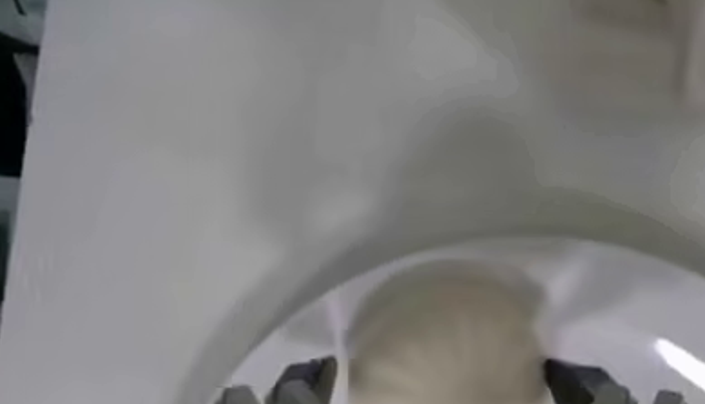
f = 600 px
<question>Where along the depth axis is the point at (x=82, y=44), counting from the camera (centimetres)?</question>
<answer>Roughly 28.4 centimetres</answer>
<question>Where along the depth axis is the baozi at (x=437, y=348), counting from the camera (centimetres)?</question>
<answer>Roughly 23.1 centimetres</answer>
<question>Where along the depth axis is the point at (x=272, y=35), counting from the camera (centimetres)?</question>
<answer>Roughly 27.6 centimetres</answer>
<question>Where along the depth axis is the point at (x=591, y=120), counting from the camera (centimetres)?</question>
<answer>Roughly 25.8 centimetres</answer>
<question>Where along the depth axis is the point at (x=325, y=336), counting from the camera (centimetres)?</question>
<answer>Roughly 22.9 centimetres</answer>
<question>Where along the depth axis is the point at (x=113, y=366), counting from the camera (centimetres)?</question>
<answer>Roughly 26.1 centimetres</answer>
